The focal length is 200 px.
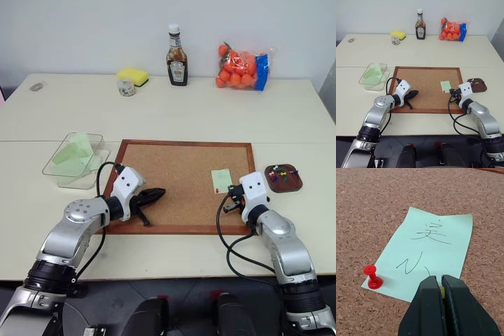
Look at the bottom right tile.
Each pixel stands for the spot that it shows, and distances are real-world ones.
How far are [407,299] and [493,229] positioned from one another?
0.271 feet

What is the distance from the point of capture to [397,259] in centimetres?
12.2

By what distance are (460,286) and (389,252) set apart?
59mm

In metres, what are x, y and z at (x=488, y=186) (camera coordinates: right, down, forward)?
(0.064, -0.061, 0.186)

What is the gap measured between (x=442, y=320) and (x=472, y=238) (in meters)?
0.083

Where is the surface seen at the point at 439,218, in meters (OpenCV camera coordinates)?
(0.015, -0.025, 0.151)

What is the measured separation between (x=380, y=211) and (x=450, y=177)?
85 millimetres

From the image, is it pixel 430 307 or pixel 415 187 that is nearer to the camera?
pixel 430 307

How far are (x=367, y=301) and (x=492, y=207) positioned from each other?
0.123 meters

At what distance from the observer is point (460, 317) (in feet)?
0.217

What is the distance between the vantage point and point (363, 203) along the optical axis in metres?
0.168

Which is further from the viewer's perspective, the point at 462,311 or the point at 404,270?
the point at 404,270

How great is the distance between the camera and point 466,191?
17.9 centimetres

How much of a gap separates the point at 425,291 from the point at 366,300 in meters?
0.040

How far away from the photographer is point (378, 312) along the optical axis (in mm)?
98

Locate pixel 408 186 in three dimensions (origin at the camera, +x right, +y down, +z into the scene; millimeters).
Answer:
(-11, -62, 187)

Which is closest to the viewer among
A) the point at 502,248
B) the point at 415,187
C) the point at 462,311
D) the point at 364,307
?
the point at 462,311

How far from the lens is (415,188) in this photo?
0.604 feet

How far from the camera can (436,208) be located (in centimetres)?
16.2

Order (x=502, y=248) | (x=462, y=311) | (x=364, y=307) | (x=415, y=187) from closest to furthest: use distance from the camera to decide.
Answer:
(x=462, y=311)
(x=364, y=307)
(x=502, y=248)
(x=415, y=187)

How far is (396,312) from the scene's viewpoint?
98 mm

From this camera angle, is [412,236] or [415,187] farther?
[415,187]

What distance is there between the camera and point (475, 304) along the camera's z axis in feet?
0.247
